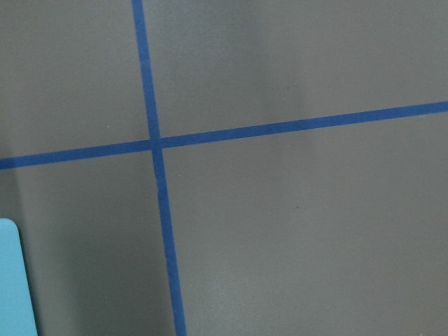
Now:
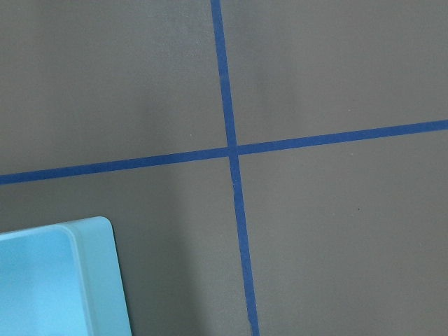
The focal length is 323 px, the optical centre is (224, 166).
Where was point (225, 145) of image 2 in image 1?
[148, 137]
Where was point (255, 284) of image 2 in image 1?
[183, 294]
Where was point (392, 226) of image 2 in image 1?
[335, 224]
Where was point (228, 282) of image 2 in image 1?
[153, 292]
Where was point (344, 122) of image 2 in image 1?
[278, 110]
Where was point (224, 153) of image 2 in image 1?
[146, 146]
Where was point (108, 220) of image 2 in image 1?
[14, 225]
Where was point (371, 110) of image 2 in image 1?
[308, 97]
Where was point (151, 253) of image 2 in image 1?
[64, 262]
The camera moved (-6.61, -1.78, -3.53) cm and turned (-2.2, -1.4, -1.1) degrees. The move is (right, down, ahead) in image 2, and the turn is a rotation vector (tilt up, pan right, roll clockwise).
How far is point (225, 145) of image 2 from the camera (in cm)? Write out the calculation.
In image 1: (148, 137)
Lens distortion: small
Without the rotation = (148, 137) rotated by (2.2, 1.4, 1.1) degrees = (157, 123)
Shift in x = 157 - 225 = -68 px
Pixels from centre = 157 - 224 = -67 px
Depth = (focal length · move right - pixels from centre · move ahead) / shift = (323 · (-6.61) - (-67) · (-3.53)) / (-68) = (-2135.03 - 236.51) / (-68) = -2371.54 / (-68) = 34.9 cm
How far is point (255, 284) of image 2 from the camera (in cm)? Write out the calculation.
In image 1: (183, 294)
Lens distortion: small
Without the rotation = (183, 294) rotated by (2.2, 1.4, 1.1) degrees = (189, 279)
Shift in x = 189 - 255 = -66 px
Pixels from centre = 189 - 224 = -35 px
Depth = (focal length · move right - pixels from centre · move ahead) / shift = (323 · (-6.61) - (-35) · (-3.53)) / (-66) = (-2135.03 - 123.55) / (-66) = -2258.58 / (-66) = 34.2 cm
